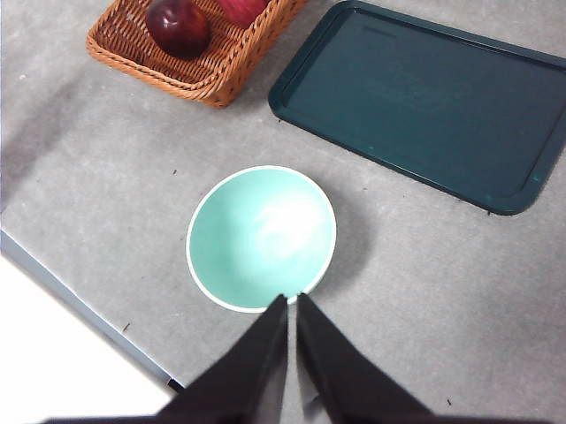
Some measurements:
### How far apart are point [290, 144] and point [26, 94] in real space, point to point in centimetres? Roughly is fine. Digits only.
38

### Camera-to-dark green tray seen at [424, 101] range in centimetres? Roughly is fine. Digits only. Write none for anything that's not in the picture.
38

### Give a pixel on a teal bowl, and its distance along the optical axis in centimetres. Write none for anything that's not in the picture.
[261, 237], 37 centimeters

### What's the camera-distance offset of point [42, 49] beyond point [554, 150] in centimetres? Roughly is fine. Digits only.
22

